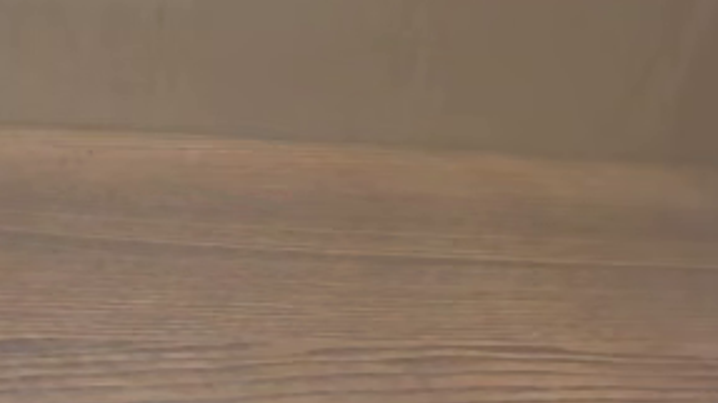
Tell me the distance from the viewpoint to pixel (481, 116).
66.8 cm

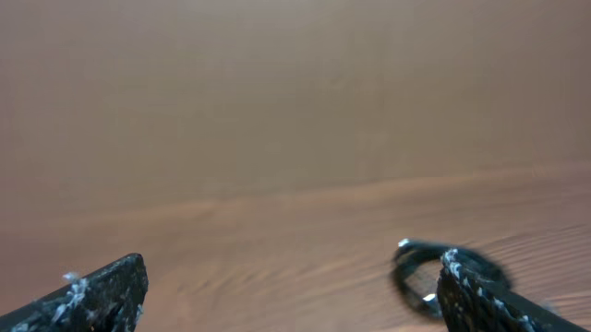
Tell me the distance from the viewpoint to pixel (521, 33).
64.5 cm

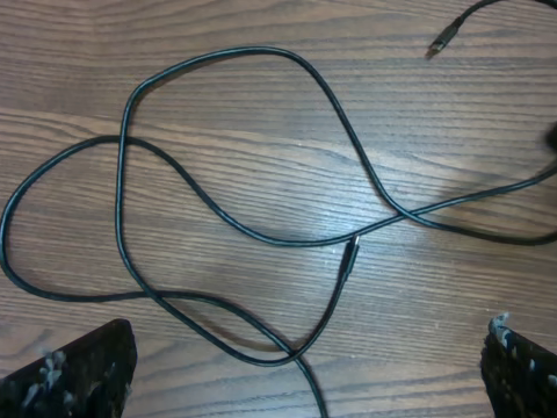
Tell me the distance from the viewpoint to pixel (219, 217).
29.6 cm

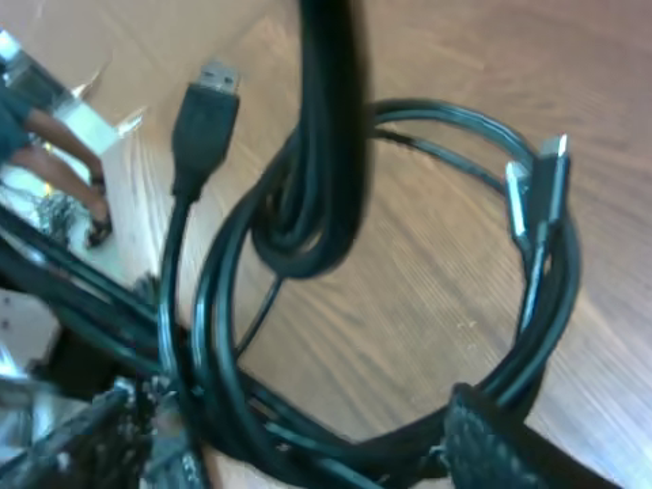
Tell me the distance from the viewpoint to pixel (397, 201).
47.8 cm

